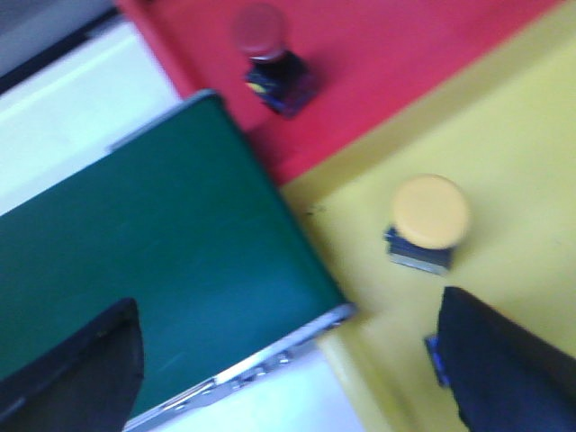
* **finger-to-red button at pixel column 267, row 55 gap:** 19.7 cm
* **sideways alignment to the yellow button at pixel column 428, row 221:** 6.4 cm right
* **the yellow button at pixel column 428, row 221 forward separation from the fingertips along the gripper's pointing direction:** 8.6 cm
